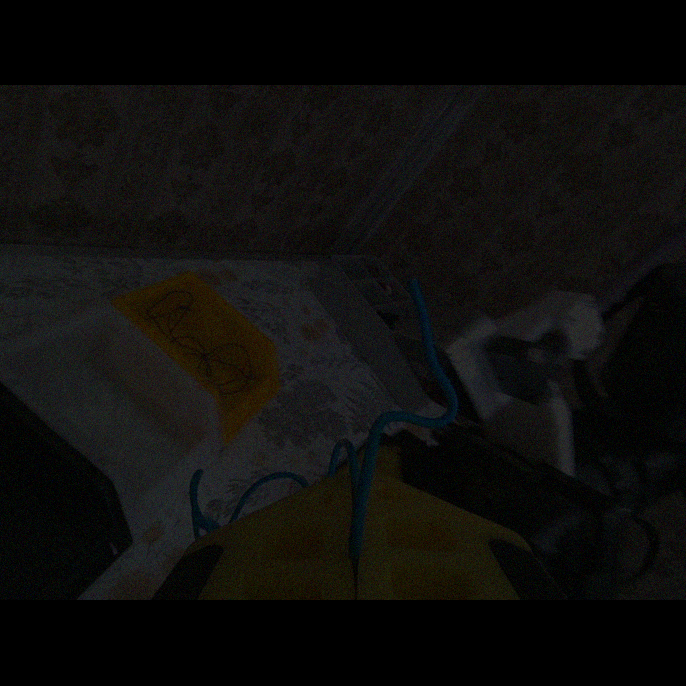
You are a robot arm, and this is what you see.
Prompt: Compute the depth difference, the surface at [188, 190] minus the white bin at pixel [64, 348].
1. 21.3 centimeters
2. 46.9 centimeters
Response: 1

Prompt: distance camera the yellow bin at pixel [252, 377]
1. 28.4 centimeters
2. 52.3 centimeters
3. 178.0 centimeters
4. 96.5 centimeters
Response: 2

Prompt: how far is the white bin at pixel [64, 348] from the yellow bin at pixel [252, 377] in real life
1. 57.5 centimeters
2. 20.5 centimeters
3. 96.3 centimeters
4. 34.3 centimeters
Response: 2

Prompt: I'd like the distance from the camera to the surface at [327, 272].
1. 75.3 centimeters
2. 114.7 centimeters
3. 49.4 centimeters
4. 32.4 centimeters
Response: 1

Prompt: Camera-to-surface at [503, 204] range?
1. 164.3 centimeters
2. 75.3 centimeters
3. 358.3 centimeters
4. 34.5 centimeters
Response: 2

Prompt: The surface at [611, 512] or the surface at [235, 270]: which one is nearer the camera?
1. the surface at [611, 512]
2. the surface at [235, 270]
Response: 1

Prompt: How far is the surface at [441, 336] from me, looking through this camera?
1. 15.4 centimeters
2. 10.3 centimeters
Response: 1

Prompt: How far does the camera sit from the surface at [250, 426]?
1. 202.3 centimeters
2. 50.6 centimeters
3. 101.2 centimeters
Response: 2

